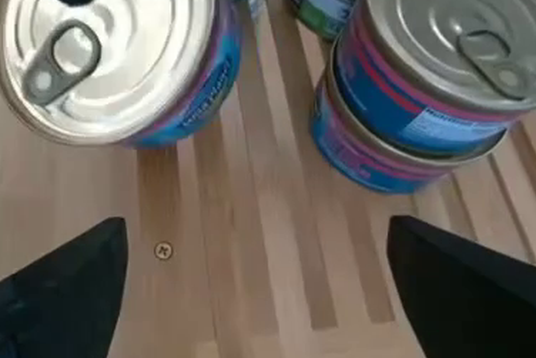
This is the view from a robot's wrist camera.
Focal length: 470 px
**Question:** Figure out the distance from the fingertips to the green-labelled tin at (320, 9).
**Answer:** About 19.1 centimetres straight-line.

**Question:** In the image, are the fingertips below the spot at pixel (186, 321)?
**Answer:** No.

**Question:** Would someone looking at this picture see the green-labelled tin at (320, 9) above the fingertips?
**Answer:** Yes.

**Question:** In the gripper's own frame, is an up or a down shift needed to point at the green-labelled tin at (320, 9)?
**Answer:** It's up.

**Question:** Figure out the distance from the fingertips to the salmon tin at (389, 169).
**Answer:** About 12.4 centimetres straight-line.

